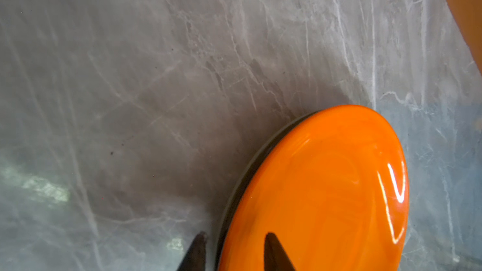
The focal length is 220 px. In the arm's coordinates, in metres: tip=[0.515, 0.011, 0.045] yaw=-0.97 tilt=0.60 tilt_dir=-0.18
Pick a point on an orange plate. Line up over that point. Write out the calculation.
Orange plate: at (326, 193)
Spot straight below the gripper: (211, 218)
Error right in the image ≈ 0.071 m
Error up in the image ≈ 0.006 m
Image right, in the arm's axes = (cos(yaw), sin(yaw)) = (cos(-0.97), sin(-0.97)) = (0.565, -0.825)
Image up, in the arm's axes = (-sin(yaw), cos(yaw)) = (0.825, 0.565)
Move = error right · image right + error up · image up = 0.071 · (0.565, -0.825) + 0.006 · (0.825, 0.565) = (0.045, -0.055) m
New position = tip + move = (0.515, 0.011) + (0.045, -0.055) = (0.560, -0.044) m
Length of the move = √(0.045² + (-0.055)²) = 0.071 m
Lined up already (within 0.02 m)? 0.071 ≥ 0.02, so no
